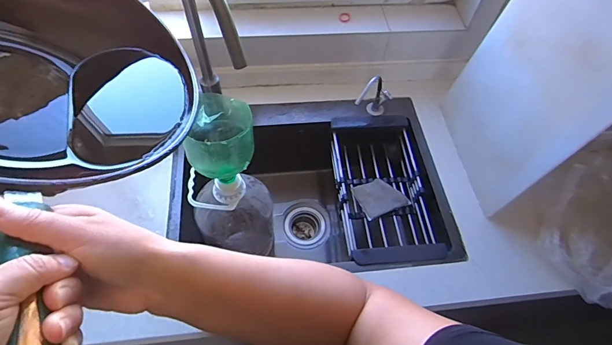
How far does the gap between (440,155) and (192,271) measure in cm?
72.1

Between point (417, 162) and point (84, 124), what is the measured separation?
1065 millimetres

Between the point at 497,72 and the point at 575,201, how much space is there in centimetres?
29.7

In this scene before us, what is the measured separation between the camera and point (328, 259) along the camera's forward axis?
1078 millimetres

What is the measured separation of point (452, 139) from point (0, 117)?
83.4 cm

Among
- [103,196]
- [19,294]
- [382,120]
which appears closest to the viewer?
[19,294]

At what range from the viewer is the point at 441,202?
32.21 inches

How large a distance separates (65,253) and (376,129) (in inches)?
32.22

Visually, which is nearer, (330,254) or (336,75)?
(336,75)

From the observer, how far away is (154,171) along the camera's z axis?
0.82 m

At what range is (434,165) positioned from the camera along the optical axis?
86.1cm

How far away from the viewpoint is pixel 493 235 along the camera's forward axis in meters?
0.76

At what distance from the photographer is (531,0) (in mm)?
681

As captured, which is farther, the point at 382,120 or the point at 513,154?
the point at 382,120

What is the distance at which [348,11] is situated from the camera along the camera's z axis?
92.6 centimetres

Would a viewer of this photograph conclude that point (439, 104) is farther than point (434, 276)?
Yes

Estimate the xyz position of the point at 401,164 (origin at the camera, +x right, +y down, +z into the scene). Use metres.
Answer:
(0.240, -0.020, 0.941)

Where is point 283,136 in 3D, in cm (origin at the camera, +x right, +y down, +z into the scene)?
(-8.1, -13.2, 136.2)

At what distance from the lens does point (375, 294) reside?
14.46 inches

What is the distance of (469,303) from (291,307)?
508 mm

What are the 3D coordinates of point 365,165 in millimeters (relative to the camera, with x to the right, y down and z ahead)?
(153, -17, 957)

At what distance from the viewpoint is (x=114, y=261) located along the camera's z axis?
0.26 meters

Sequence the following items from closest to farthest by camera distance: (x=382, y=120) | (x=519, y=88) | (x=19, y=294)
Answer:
(x=19, y=294)
(x=519, y=88)
(x=382, y=120)
